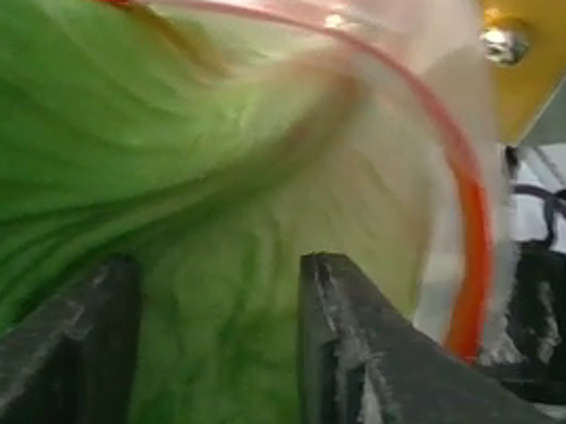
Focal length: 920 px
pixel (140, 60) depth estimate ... 6 in
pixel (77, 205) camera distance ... 6 in
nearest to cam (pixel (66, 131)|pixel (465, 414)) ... Pixel (465, 414)
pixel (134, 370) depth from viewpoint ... 6 in
